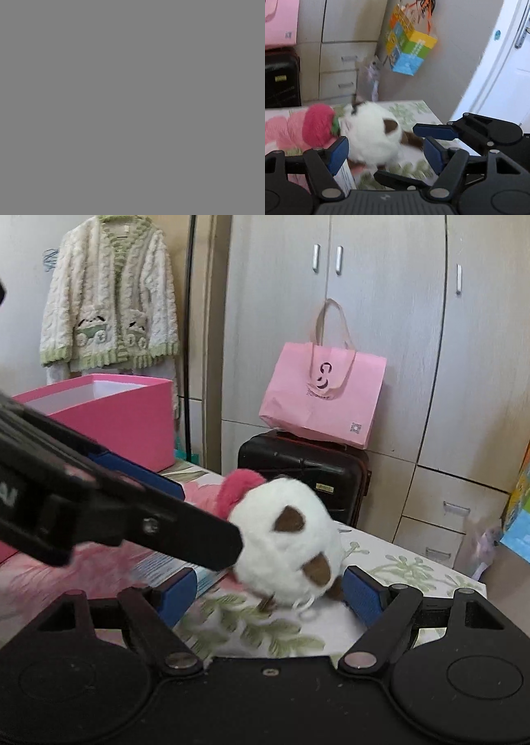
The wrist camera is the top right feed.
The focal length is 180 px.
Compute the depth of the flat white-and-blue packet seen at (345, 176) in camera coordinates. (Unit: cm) From where the picture was taken, the flat white-and-blue packet seen at (345, 176) is about 18.5 centimetres away.
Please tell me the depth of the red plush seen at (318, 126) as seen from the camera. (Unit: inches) The range from the camera to the red plush seen at (318, 126) is 8.0 inches.
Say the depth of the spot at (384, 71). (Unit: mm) Measured from the camera, the spot at (384, 71) is 1036 millimetres away.
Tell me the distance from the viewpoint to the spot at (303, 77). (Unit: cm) Looking through the camera, the spot at (303, 77) is about 91.3 centimetres away.
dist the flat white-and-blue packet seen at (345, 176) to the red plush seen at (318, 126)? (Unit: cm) distance from the flat white-and-blue packet seen at (345, 176) to the red plush seen at (318, 126) is roughly 6.8 centimetres
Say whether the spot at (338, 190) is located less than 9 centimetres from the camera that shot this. yes
